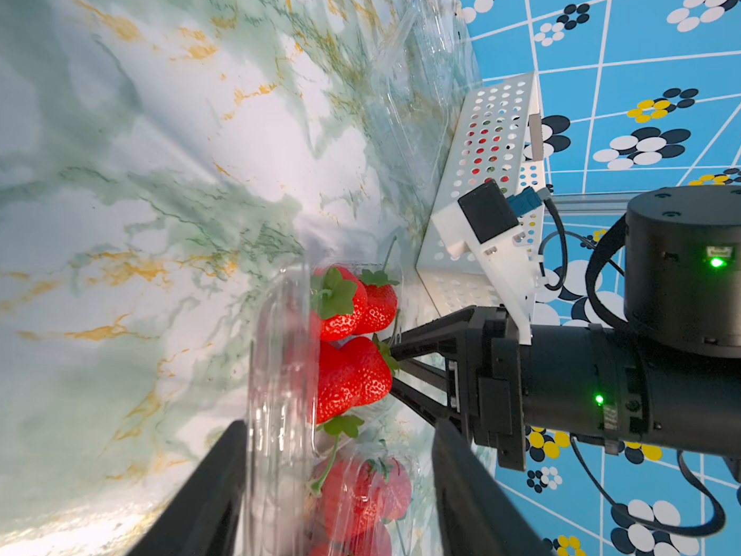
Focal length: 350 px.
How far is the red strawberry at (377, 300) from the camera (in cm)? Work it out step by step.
True size ≈ 4.1 cm
Opposite edges: (374, 331), (381, 270)
Size in pixels = √((381 - 374)² + (331 - 270)²) = 61 px
Depth = focal length × true size / size in pixels = 350 × 4.1 / 61 = 23.5 cm
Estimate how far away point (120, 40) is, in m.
0.13
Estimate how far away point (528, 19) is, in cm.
49.7
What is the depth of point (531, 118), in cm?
47.8
